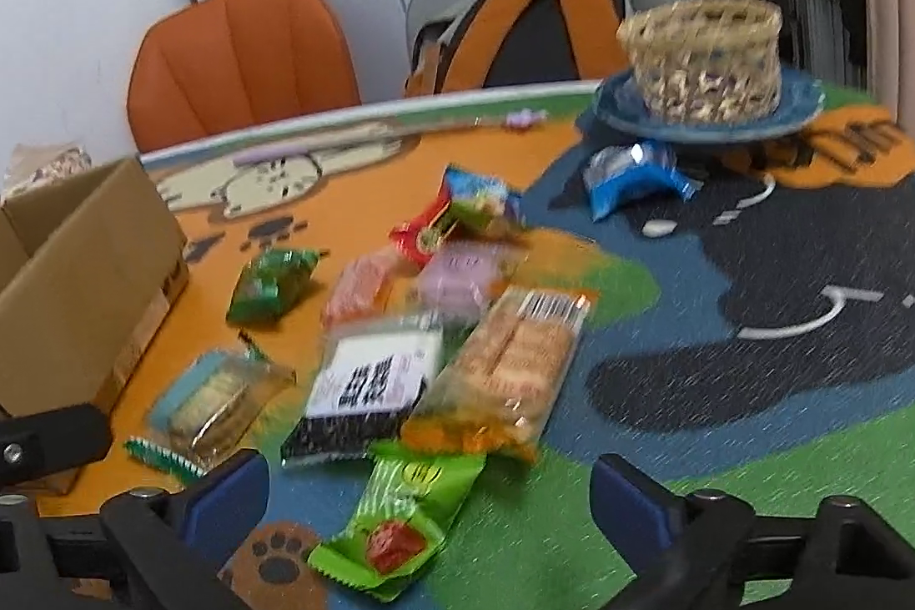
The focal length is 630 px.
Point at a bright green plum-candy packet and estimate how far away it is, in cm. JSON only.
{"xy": [406, 511], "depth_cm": 19.4}
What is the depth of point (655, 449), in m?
0.214
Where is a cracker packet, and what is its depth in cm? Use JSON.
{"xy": [490, 401], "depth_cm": 20.9}
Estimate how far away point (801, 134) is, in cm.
35.9
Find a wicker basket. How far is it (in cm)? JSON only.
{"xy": [702, 58], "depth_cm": 32.2}
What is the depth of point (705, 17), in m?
0.393
